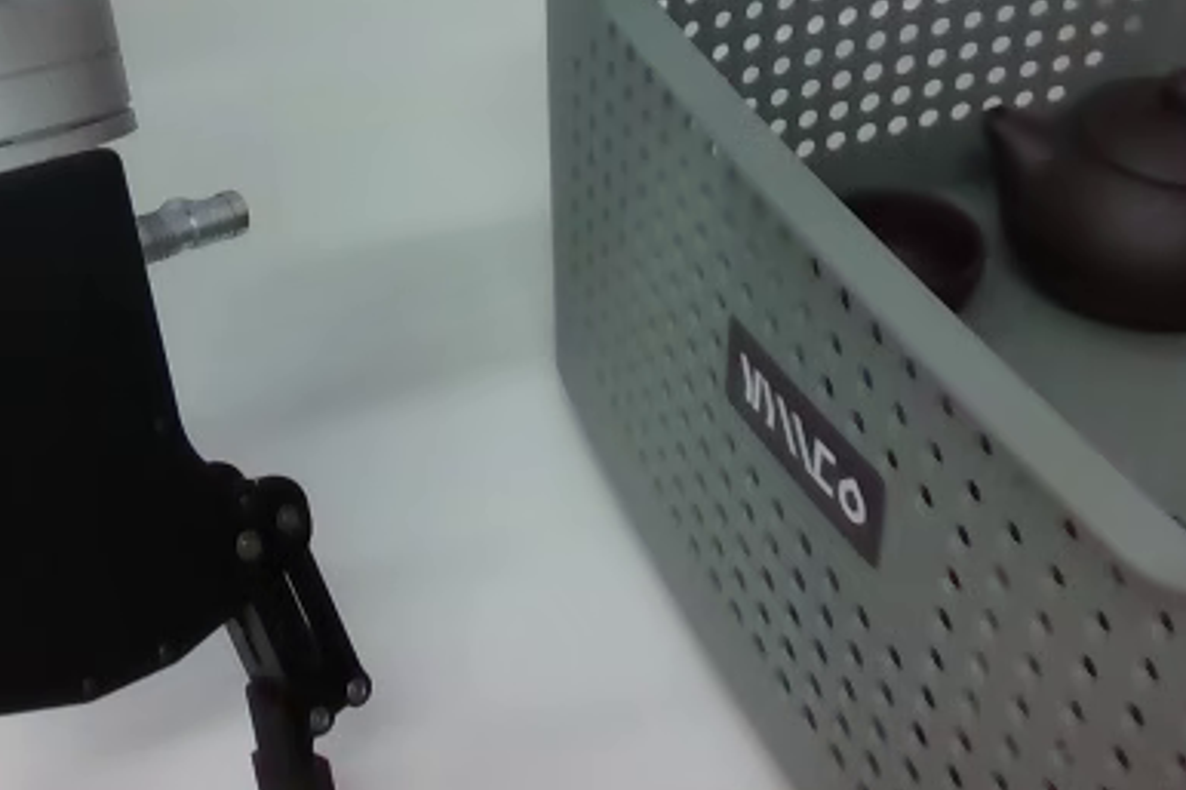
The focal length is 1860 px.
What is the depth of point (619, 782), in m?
0.42
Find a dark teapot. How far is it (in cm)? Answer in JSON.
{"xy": [1156, 192], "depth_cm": 50.5}
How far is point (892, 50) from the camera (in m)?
0.54
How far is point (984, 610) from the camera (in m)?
0.31
